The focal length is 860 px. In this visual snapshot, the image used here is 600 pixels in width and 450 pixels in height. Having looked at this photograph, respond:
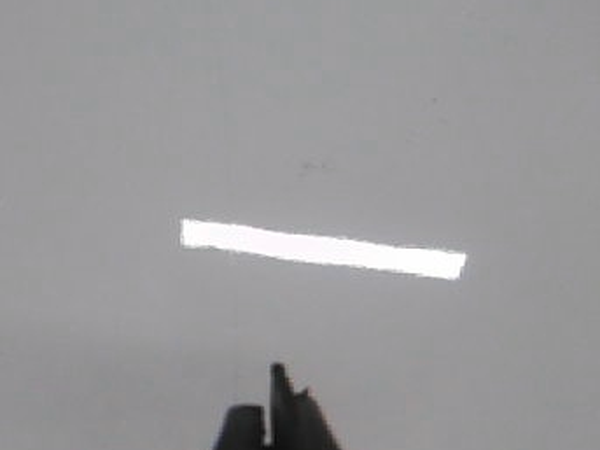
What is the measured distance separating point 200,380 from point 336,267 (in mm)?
67

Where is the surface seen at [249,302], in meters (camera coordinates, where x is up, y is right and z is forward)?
(-0.029, -0.019, 0.324)

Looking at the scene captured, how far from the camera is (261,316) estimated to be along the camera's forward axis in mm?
324

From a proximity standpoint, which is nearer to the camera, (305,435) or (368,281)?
(305,435)

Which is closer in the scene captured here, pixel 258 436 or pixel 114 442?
pixel 258 436

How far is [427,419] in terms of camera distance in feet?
1.066

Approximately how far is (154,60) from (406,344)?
144 mm

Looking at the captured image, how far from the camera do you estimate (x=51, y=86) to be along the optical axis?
0.327m

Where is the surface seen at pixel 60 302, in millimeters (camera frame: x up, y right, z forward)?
(-29, -90, 320)

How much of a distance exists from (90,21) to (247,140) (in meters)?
0.076

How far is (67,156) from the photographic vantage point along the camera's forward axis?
0.325 meters

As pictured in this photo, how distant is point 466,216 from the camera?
13.06 inches

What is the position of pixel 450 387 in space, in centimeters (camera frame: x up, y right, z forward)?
(-6.1, 5.6, 32.6)

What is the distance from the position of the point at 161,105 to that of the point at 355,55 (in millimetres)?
77

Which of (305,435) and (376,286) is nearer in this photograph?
(305,435)

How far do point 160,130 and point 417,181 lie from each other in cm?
10.0

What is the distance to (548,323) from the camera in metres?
0.330

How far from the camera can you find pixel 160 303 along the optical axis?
12.70 inches

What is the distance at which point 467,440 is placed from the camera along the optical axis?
325 millimetres

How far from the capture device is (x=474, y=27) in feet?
1.108

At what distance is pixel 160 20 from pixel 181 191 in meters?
0.067
